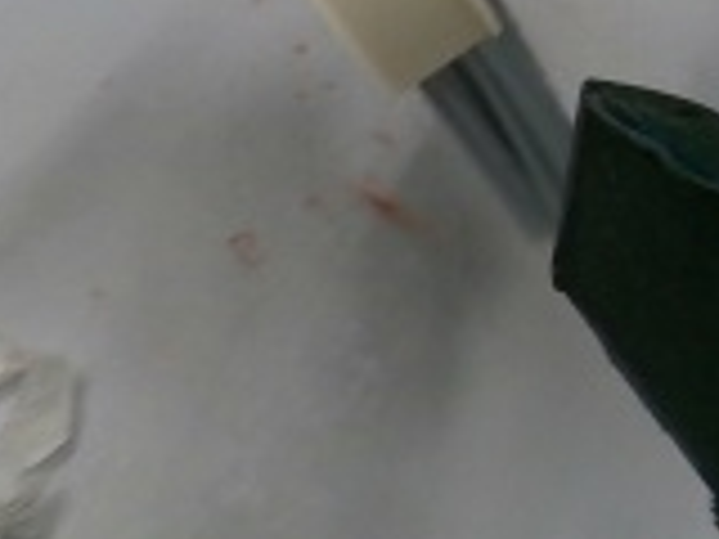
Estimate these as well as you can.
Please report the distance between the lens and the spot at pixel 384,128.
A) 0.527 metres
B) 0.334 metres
B) 0.334 metres
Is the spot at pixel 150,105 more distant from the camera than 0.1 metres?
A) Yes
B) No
A) Yes
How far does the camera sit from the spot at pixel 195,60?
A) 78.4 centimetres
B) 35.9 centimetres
B) 35.9 centimetres
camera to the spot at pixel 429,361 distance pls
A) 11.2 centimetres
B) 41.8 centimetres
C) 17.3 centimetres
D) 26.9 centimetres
D) 26.9 centimetres
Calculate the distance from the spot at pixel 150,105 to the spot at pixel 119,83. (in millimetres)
19 millimetres
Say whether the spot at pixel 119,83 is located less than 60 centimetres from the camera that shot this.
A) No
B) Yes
B) Yes
